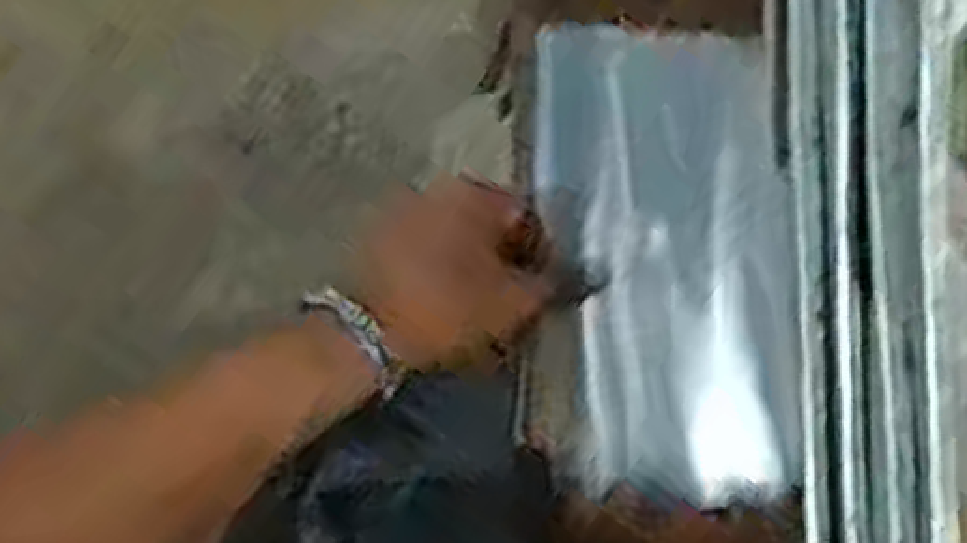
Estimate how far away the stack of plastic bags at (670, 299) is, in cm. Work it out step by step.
Opposite edges: (658, 33), (670, 498)
Actual span: about 20.7 cm
Span in pixels = sqrt((670 - 658)^2 + (498 - 33)^2) = 465 px
Focal length: about 1390 px
Distance = focal length * actual span / span in pixels = 1390 * 20.7 / 465 = 61.9 cm
